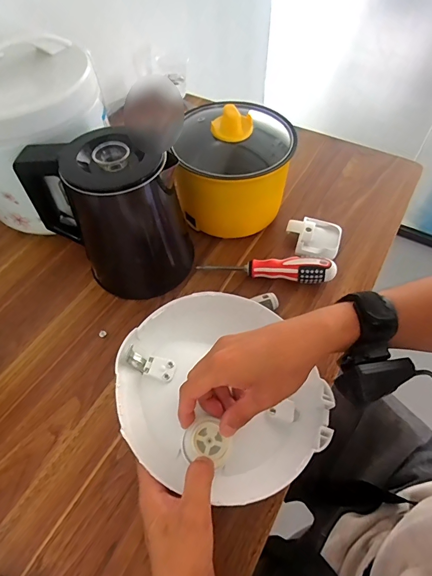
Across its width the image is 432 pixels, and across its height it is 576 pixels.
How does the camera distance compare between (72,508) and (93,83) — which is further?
(93,83)

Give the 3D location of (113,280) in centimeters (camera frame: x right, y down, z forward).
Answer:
(-13.7, -1.0, 47.5)

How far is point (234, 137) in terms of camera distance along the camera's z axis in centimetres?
45.2

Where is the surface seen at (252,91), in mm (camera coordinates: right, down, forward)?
(140, -749, 1344)

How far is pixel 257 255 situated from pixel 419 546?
1.214 feet

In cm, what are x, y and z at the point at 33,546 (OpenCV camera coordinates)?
(-17.1, 24.1, 32.9)

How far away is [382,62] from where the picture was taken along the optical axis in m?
1.204

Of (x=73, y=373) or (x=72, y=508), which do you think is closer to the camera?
(x=72, y=508)

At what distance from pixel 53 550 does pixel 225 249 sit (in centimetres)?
40.1

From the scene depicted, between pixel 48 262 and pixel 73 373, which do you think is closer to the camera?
pixel 73 373

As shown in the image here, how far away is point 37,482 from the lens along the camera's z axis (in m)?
0.358

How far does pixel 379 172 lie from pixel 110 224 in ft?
1.564

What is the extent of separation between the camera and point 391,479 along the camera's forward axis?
459 mm

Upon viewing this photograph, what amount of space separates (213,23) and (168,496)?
1.254 metres

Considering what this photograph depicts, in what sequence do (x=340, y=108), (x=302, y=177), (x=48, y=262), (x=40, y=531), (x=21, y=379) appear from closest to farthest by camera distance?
(x=40, y=531) < (x=21, y=379) < (x=48, y=262) < (x=302, y=177) < (x=340, y=108)

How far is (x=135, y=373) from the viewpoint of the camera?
0.360m

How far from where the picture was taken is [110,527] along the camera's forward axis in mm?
334

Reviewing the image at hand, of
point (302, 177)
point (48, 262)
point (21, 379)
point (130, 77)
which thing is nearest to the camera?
point (21, 379)

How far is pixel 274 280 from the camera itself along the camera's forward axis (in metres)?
0.484

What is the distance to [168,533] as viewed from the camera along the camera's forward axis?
27.0cm

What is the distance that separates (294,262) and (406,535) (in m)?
0.306

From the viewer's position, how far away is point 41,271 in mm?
517

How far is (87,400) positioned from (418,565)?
35.5 cm
